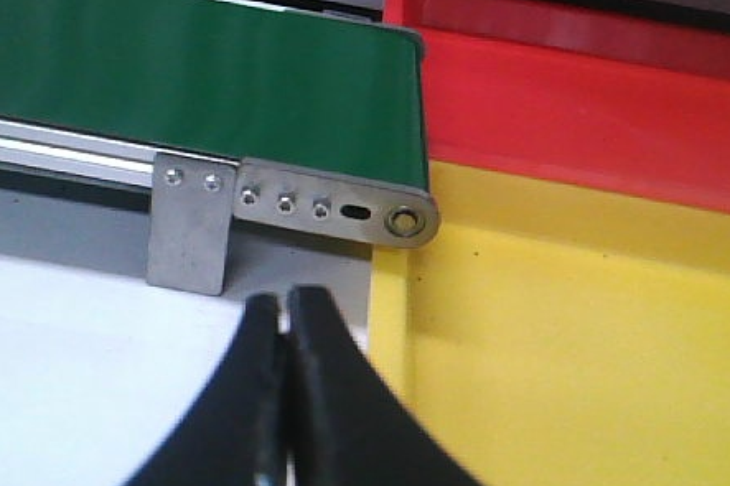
Operator: The yellow tray located at (617, 381) — left of the gripper or not? Answer yes or no.
Robot: no
Operator: From the fingertips, how far forward (along the gripper axis) is the green belt located at (88, 61) (cm)? Round it. Write numbers in words.
Robot: twenty-six centimetres
Operator: Guess how far the yellow tray located at (617, 381) is from the lens. Measure in cm. Round it. Write numbers in words.
Robot: thirty-four centimetres
Operator: How far above or below the gripper's pointing line is the yellow tray located at (617, 381) in the wrist camera image (cm)? Round it. Write numbers in words.
Robot: fourteen centimetres down
Operator: Where is the green belt located at (88, 61) left-right relative to the gripper fingers, and how far (cm)? Round it. Write numbers in words.
Robot: nine centimetres left
